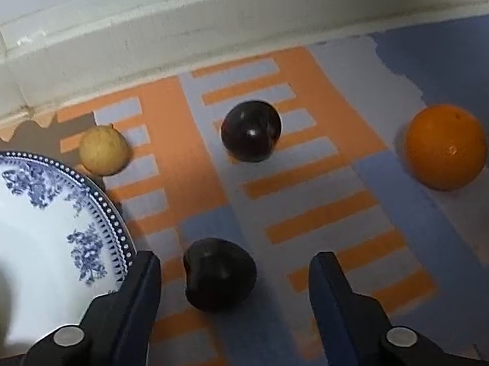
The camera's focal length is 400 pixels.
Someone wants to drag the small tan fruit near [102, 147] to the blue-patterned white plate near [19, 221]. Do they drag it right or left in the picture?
Left
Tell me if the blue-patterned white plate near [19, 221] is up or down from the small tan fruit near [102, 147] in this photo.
Down
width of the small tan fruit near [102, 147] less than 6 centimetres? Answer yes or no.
Yes
